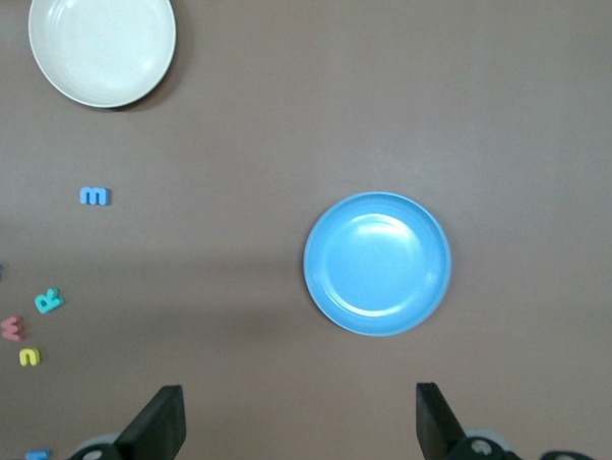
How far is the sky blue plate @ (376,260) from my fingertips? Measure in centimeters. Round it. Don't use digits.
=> forty centimetres
